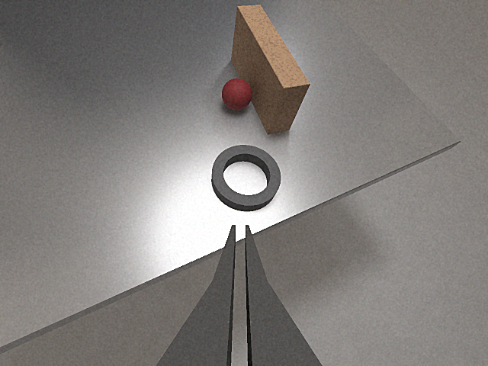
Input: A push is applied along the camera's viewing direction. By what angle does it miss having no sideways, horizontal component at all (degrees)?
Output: 29°.
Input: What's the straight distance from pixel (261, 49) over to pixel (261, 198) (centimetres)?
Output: 24.6 centimeters.
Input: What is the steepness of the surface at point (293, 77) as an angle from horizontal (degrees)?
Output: 0°.
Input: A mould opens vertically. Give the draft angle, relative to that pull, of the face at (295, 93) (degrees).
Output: 0°.
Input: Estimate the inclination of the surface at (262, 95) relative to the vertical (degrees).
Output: 0°.
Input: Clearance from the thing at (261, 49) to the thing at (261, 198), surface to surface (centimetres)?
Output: 5.4 centimeters.
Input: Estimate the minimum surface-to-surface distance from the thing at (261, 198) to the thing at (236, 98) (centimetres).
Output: 8.3 centimeters.
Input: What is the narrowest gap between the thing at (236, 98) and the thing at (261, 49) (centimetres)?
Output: 0.7 centimeters.
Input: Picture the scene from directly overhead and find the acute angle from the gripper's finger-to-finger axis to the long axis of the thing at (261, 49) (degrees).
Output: 70°.
